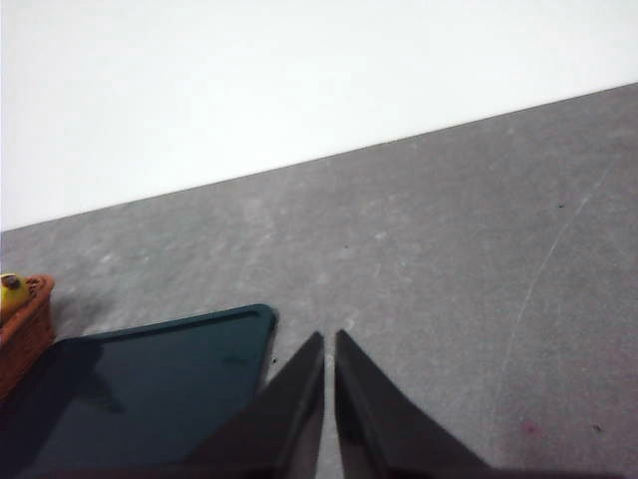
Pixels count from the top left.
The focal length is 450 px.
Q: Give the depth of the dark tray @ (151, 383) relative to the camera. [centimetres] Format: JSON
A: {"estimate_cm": 40.8}
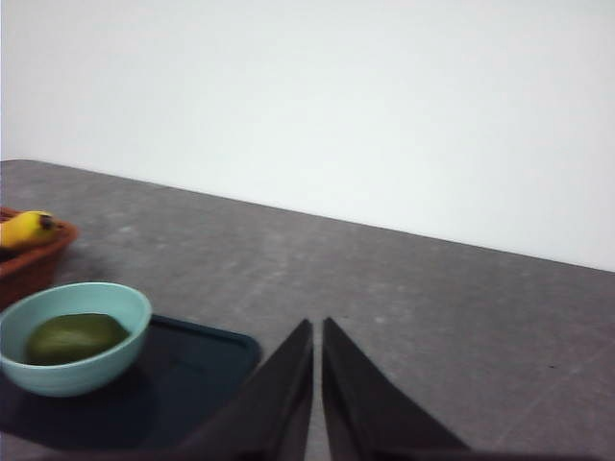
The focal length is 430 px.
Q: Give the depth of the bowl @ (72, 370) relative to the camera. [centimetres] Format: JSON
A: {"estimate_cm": 32.6}
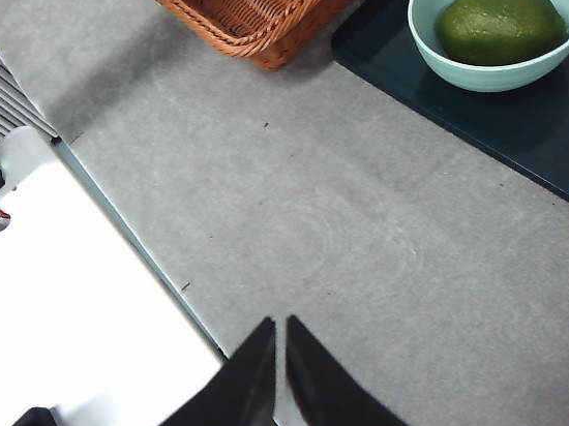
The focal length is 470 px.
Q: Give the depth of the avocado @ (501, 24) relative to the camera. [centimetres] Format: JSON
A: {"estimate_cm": 32.4}
